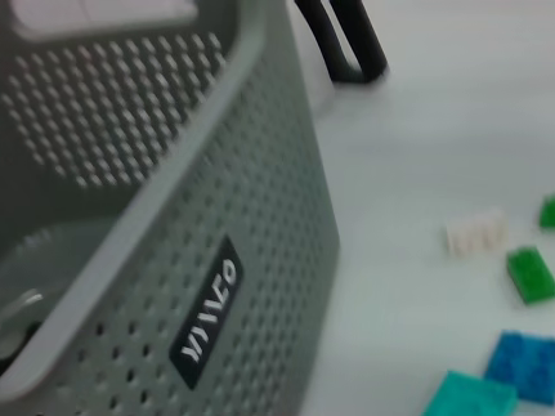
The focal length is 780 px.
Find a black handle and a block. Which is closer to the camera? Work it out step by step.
Black handle: at (376, 65), depth ≈ 52.9 cm
Block: at (468, 415), depth ≈ 33.4 cm
Compare the depths: 33.4 < 52.9
Closer: block
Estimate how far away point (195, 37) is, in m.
0.410
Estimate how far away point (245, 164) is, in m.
0.304
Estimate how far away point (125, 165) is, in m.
0.480
